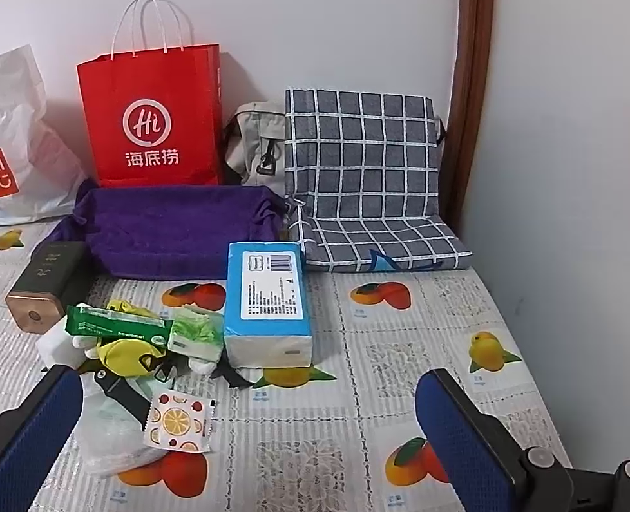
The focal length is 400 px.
Query: Which is at a greater distance from the camera, the spot at pixel (507, 348) or the spot at pixel (242, 433)?
Result: the spot at pixel (507, 348)
Query: Which is at a greater distance from the camera, the spot at pixel (29, 85) or the spot at pixel (276, 321)?
Result: the spot at pixel (29, 85)
Query: Which is at a greater distance from the camera, the spot at pixel (569, 87) or the spot at pixel (445, 154)?
Result: the spot at pixel (445, 154)
Query: Need depth of the spot at pixel (223, 35) from the camera. Answer in m.
Result: around 0.635m
